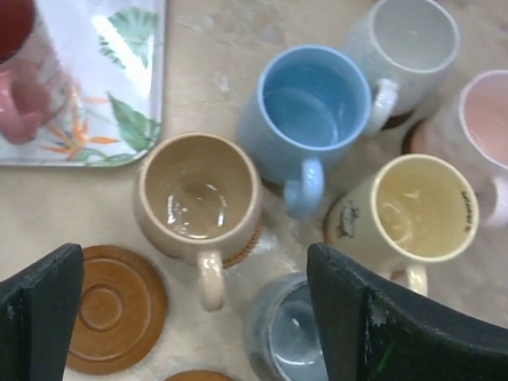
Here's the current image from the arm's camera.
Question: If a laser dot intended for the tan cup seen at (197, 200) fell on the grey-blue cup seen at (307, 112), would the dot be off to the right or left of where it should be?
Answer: right

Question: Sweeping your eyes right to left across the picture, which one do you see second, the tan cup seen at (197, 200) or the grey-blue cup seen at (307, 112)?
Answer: the tan cup

